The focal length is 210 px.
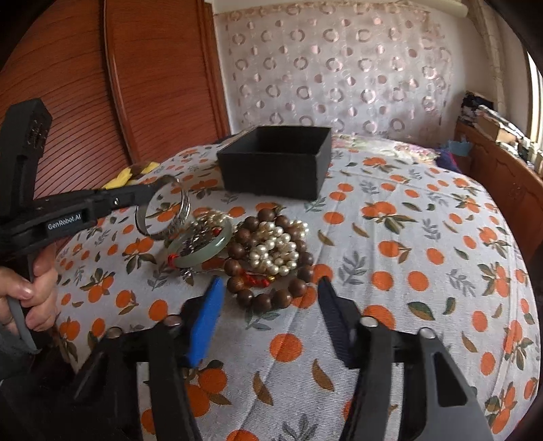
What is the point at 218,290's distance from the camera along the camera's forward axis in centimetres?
10.0

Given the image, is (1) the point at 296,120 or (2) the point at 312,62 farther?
(1) the point at 296,120

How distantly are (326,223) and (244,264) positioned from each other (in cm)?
9.7

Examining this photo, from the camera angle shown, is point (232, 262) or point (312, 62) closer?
point (232, 262)

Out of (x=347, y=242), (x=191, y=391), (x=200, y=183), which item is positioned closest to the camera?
(x=191, y=391)

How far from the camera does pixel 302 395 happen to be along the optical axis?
0.095 m

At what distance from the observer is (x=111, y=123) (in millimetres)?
625

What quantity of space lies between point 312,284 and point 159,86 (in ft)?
3.726

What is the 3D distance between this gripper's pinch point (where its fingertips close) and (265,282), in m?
0.029

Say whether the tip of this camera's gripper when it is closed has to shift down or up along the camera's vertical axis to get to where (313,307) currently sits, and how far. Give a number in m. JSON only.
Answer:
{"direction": "down", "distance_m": 0.020}

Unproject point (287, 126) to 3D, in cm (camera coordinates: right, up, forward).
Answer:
(2.7, 16.3, 30.5)

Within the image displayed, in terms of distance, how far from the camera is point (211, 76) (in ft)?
3.491

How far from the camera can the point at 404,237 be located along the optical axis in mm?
177

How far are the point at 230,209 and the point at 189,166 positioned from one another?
203 mm

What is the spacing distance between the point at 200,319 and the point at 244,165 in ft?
0.649

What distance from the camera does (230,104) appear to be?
2066 millimetres

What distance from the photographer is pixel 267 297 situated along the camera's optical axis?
14.2 cm

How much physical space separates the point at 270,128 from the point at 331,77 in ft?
6.092

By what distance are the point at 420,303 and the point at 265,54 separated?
7.630ft

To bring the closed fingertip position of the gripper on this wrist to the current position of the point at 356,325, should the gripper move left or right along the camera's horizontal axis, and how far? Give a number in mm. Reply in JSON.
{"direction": "right", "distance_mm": 34}

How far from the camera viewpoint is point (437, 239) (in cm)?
16.7

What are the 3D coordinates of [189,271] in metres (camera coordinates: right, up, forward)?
(-0.072, -0.038, 0.174)

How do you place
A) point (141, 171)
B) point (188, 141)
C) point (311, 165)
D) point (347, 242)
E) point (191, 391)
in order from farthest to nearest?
point (188, 141) → point (141, 171) → point (311, 165) → point (347, 242) → point (191, 391)

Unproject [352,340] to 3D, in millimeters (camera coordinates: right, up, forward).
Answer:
(32, -43, 68)

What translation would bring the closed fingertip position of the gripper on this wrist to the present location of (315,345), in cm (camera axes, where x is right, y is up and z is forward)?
(2.8, -4.0, -1.0)

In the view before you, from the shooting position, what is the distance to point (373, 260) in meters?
0.165

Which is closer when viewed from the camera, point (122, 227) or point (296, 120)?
point (122, 227)
